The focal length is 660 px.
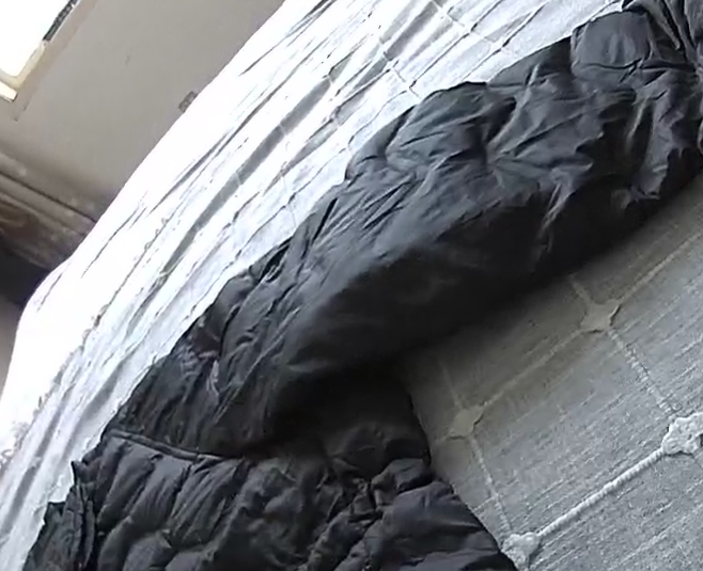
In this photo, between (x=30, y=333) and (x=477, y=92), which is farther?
(x=30, y=333)

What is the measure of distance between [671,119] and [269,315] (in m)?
0.235

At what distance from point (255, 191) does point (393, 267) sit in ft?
1.285

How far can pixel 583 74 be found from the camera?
0.320 m

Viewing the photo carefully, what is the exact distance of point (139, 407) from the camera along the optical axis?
51.3 cm

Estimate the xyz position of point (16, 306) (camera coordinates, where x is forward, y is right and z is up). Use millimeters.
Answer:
(2427, -1349, -22)

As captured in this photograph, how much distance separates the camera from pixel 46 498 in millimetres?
704

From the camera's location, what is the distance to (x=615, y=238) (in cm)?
25.6

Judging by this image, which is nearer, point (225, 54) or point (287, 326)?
point (287, 326)

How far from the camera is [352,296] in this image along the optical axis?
0.299 meters

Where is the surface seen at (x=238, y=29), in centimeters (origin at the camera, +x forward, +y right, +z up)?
(227.7, -41.5, 95.7)

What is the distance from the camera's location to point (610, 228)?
0.836ft

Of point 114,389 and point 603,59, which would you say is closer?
point 603,59

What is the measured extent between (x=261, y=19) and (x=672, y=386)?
2.349 meters

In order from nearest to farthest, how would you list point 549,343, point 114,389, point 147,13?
1. point 549,343
2. point 114,389
3. point 147,13

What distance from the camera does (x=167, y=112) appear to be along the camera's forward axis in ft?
7.886

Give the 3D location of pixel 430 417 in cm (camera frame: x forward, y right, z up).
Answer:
(28.2, 3.4, -5.8)

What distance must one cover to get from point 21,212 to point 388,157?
89.34 inches

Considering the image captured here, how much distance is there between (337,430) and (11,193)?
2356mm

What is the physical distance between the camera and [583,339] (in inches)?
9.64

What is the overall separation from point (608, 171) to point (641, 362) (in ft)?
0.289

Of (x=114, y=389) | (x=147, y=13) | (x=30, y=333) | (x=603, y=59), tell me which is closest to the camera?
(x=603, y=59)

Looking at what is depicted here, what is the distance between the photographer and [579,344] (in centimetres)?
24.6
